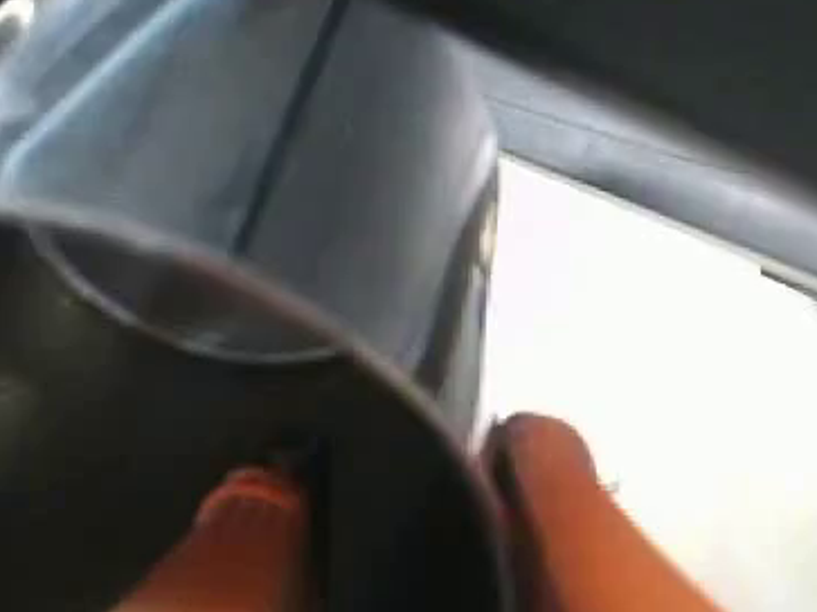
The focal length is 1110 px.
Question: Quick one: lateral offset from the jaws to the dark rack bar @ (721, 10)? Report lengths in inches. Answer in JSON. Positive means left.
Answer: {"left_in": -0.5}

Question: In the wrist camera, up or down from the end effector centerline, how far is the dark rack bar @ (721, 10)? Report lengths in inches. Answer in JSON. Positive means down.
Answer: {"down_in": -2.5}

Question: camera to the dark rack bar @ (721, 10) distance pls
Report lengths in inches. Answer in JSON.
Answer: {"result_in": 1.9}

